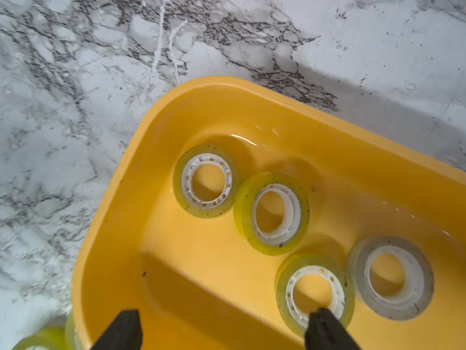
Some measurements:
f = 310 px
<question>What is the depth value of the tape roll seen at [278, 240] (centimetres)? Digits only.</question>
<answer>20.0</answer>
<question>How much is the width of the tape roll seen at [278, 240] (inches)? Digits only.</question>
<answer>2.0</answer>
